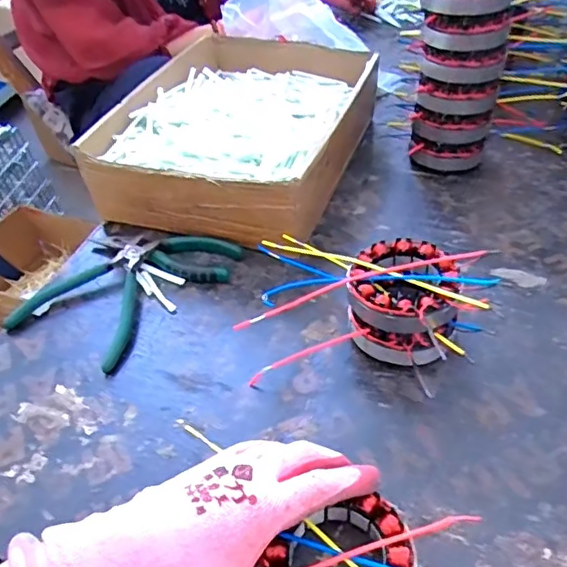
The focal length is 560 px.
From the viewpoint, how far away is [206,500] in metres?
0.285

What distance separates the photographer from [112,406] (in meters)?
0.434

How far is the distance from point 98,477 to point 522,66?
1.945ft

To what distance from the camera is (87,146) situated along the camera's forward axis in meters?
0.554

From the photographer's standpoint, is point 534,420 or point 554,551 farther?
point 534,420

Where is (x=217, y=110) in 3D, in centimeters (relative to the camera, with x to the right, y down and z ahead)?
(-7.3, -19.2, 61.8)

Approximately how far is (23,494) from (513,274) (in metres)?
0.442

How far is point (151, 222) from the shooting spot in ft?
1.970

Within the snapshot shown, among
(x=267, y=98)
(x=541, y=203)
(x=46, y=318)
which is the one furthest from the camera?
(x=267, y=98)

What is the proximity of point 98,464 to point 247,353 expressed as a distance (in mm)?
141

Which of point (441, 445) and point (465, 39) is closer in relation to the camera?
point (441, 445)

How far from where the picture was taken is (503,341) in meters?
0.455

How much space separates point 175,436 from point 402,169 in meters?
0.412

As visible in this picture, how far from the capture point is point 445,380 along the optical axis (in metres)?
0.432

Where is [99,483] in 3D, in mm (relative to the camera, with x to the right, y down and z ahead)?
(-127, 139, 385)

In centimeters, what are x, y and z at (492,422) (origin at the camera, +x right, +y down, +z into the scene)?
(15.2, 10.0, 40.3)

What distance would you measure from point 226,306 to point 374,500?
22.6cm

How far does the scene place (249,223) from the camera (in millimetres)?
537

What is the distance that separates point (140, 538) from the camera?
0.263 metres

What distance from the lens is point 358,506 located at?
1.104ft

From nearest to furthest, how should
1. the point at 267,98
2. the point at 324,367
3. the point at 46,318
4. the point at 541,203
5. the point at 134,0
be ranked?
1. the point at 324,367
2. the point at 46,318
3. the point at 541,203
4. the point at 267,98
5. the point at 134,0

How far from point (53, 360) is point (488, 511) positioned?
35.3 cm

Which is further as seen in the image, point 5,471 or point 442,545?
point 5,471
